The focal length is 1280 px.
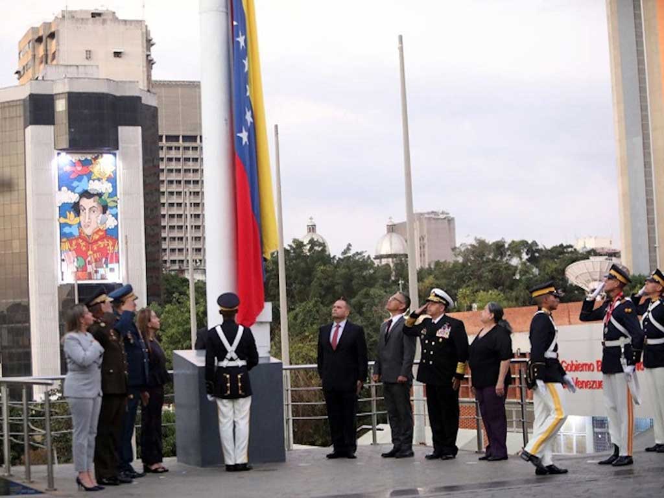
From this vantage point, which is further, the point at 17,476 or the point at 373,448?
the point at 373,448

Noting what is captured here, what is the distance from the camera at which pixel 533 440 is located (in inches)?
479

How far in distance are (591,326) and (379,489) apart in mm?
25094

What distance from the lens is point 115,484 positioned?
12188 mm

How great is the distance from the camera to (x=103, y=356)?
12211mm

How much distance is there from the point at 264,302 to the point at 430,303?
1870 millimetres

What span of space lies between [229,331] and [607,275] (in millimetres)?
3914

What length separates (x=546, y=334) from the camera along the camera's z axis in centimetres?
1256

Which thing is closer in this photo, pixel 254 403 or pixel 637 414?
pixel 254 403

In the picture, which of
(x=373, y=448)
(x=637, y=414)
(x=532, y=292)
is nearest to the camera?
(x=532, y=292)

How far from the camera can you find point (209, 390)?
13.2 meters

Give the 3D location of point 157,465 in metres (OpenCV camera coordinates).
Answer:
(-1.83, 2.27, 13.43)

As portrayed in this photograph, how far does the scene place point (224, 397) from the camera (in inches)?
515

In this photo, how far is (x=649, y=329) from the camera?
13.5m

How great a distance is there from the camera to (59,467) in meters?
14.5

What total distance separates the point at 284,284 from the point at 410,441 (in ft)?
97.2

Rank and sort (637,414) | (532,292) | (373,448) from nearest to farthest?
1. (532,292)
2. (373,448)
3. (637,414)

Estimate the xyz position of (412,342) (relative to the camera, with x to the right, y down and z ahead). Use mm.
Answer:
(921, 1069, 14586)

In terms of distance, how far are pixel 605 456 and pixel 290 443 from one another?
4621 millimetres

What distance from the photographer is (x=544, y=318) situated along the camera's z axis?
41.3ft

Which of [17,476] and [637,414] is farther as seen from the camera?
[637,414]

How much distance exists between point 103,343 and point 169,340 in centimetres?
6515

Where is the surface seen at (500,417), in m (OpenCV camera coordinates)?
(1.80, 1.81, 13.71)
